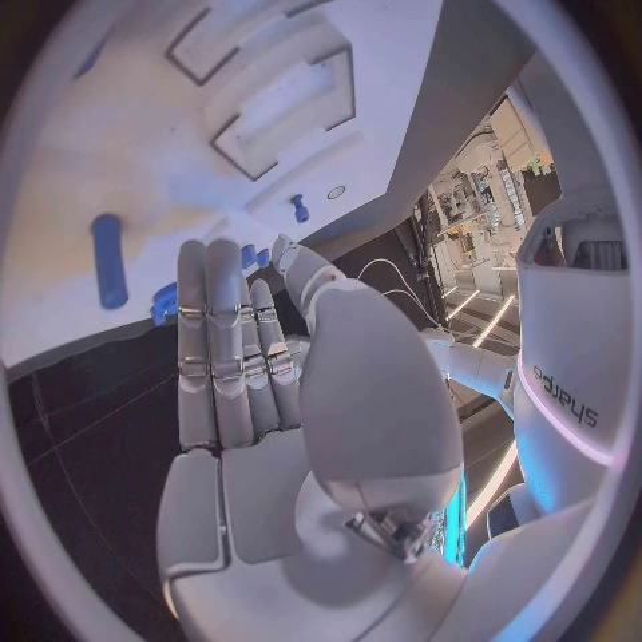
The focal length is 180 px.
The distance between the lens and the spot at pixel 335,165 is 13.8 cm.
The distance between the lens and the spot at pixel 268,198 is 14.2 cm.
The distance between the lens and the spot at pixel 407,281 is 66.6 cm.
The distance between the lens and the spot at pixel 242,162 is 7.5 cm.
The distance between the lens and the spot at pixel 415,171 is 21.9 cm.
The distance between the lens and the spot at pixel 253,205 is 14.1 cm.
